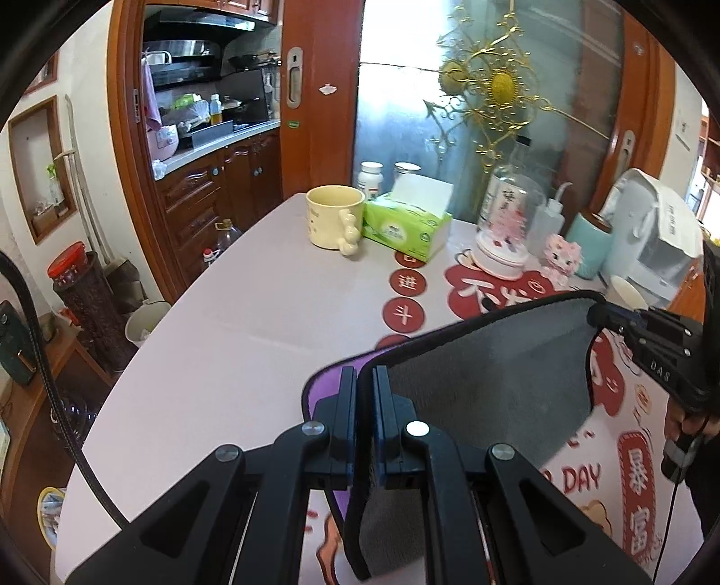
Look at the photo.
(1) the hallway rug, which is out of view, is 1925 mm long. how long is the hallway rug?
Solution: the hallway rug is 1925 mm long.
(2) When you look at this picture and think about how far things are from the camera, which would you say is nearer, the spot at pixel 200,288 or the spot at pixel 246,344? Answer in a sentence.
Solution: The spot at pixel 246,344 is closer to the camera.
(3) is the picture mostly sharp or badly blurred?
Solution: mostly sharp
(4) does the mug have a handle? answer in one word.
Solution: yes
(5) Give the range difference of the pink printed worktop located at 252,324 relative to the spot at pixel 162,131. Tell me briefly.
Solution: -18.7 in.
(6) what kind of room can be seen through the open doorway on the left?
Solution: a kitchen
